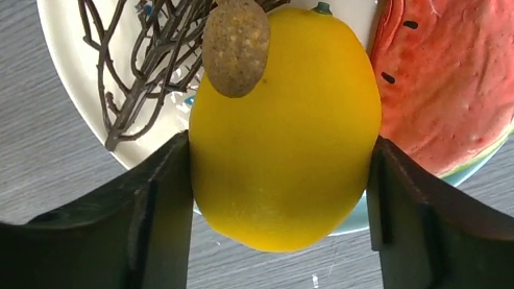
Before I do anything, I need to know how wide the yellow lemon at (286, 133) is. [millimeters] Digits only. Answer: 57
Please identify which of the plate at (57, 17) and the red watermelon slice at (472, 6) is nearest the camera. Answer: red watermelon slice
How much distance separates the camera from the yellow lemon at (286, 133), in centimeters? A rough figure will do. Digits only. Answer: 11
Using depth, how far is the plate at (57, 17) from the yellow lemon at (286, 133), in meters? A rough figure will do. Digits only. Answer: 0.12
